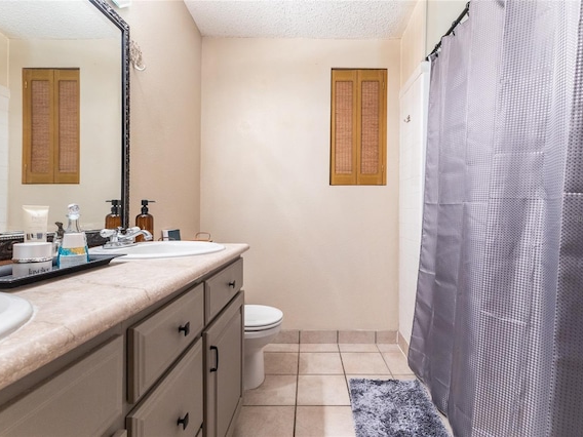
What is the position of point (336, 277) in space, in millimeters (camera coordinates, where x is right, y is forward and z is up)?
(342, 2589, -456)

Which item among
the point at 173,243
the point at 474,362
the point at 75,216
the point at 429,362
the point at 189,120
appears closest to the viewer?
the point at 75,216

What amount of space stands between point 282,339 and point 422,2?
2.49m

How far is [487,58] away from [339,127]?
1328 millimetres

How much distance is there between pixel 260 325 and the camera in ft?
5.88

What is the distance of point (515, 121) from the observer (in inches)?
42.0

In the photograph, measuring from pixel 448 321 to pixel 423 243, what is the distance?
0.46 meters

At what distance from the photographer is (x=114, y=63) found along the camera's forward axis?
4.67 feet

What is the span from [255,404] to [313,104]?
81.5 inches

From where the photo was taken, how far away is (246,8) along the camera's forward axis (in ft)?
7.30

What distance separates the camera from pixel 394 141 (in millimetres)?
2562

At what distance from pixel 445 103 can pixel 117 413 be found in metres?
1.79

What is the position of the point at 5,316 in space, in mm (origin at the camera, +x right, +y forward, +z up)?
(-366, 416, -125)

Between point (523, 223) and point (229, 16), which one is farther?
point (229, 16)

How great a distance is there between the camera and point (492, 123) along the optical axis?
1.28m

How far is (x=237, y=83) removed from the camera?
8.46 ft

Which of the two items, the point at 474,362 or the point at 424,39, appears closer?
the point at 474,362

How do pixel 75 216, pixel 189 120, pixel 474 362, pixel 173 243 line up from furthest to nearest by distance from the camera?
pixel 189 120
pixel 173 243
pixel 474 362
pixel 75 216

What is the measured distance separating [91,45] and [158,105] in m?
0.58

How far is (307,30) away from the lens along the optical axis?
246cm

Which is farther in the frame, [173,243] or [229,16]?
[229,16]

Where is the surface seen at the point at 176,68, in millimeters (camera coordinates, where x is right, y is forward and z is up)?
(-724, 2068, 941)
